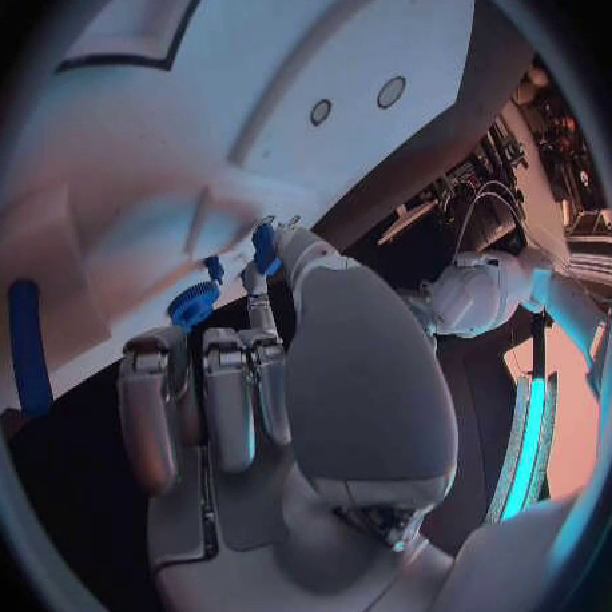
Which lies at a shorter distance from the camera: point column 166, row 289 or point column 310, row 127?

point column 310, row 127

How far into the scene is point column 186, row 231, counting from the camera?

approx. 95 millimetres

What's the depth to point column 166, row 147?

approx. 46 millimetres

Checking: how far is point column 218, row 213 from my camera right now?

approx. 97 millimetres

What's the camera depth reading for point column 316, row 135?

approx. 87 millimetres

